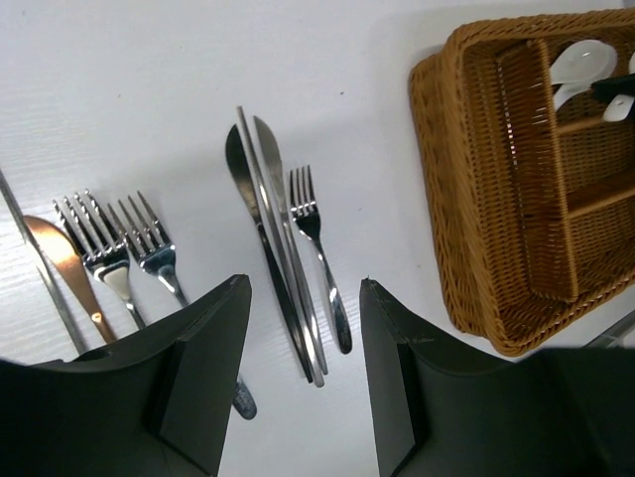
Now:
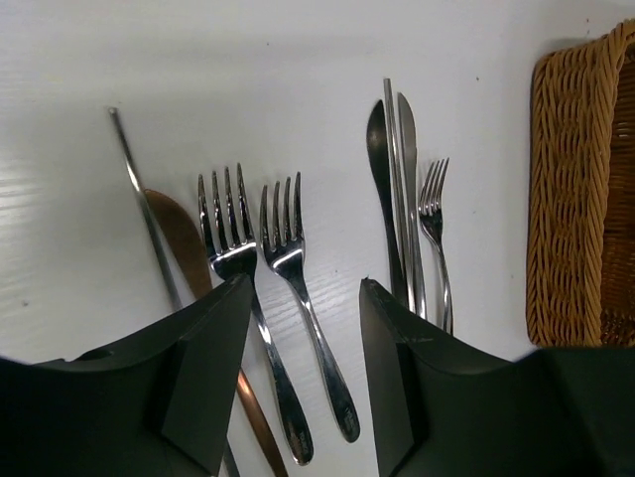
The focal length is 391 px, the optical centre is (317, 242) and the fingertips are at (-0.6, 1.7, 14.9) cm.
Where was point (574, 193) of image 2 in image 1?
[450, 184]
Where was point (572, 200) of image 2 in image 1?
[451, 190]
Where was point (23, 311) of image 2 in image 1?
out of view
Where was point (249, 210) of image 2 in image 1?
[113, 225]
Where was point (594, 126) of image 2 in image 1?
[448, 122]
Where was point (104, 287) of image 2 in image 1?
out of view
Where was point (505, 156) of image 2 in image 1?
[388, 157]
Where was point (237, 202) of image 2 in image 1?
[98, 219]
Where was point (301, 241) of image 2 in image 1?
[169, 247]
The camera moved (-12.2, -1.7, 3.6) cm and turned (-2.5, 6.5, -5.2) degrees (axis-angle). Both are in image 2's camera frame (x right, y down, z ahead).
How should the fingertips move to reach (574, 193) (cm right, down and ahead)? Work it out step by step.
Same point in image 1: (450, 184)
Lens distortion: small
With the camera's turn undone = (450, 184) rotated by (2.5, -6.5, 5.2) degrees = (408, 179)
Shift in x = 408 - 574 = -166 px
Pixels from centre = 408 - 317 = 91 px
Depth = (focal length * move right - pixels from centre * move ahead) / shift = (391 * (-12.2) - 91 * 3.6) / (-166) = (-4770.2 - 327.6) / (-166) = -5097.8 / (-166) = 30.7 cm
Right of the camera ~ 20.5 cm
Down from the camera ~ -3.9 cm
From the fingertips = (right, down, depth) - fingertips = (20.5, -3.9, 30.7) - (-0.6, 1.7, 14.9) = (21.1, -5.6, 15.8) cm
Is that point where the fingertips would close? no
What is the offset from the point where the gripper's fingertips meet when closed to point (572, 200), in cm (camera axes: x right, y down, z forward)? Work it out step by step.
Same point in image 1: (451, 190)
Lens distortion: small
With the camera's turn undone = (451, 190) rotated by (2.5, -6.5, 5.2) degrees = (409, 185)
Shift in x = 409 - 572 = -163 px
Pixels from centre = 409 - 317 = 92 px
Depth = (focal length * move right - pixels from centre * move ahead) / shift = (391 * (-12.2) - 92 * 3.6) / (-163) = (-4770.2 - 331.2) / (-163) = -5101.4 / (-163) = 31.3 cm
Right of the camera ~ 20.7 cm
Down from the camera ~ -3.4 cm
From the fingertips = (right, down, depth) - fingertips = (20.7, -3.4, 31.3) - (-0.6, 1.7, 14.9) = (21.3, -5.1, 16.4) cm
Is that point where the fingertips would close? no
